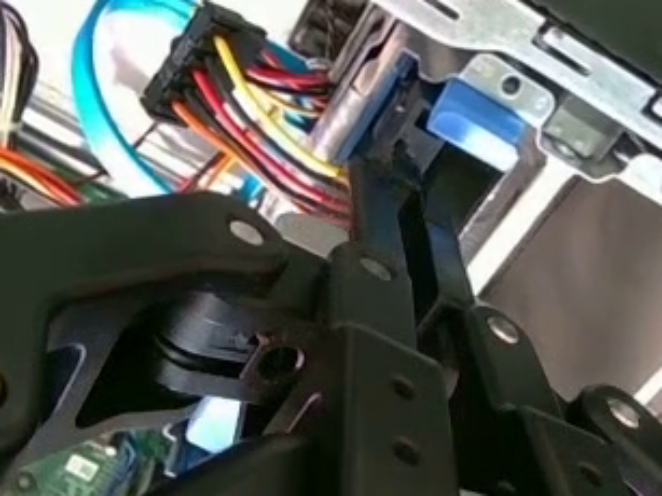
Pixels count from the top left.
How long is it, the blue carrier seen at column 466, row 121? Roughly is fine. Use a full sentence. From one end to the other, the blue carrier seen at column 466, row 121 is roughly 17 mm.
